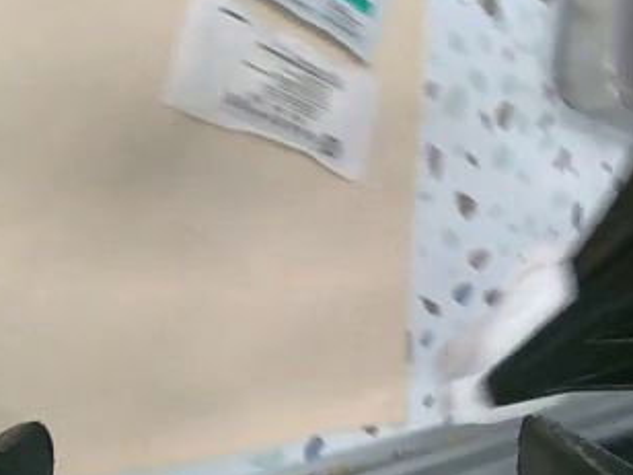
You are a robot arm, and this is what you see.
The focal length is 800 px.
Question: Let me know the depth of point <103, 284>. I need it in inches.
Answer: approximately 13.9 inches

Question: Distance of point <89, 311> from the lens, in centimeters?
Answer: approximately 34.9 centimeters

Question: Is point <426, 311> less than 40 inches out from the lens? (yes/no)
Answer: yes

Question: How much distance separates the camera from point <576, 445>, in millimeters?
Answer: approximately 122 millimeters

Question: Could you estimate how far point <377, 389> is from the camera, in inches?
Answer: approximately 18.1 inches

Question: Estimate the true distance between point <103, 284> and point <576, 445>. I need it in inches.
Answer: approximately 10.5 inches

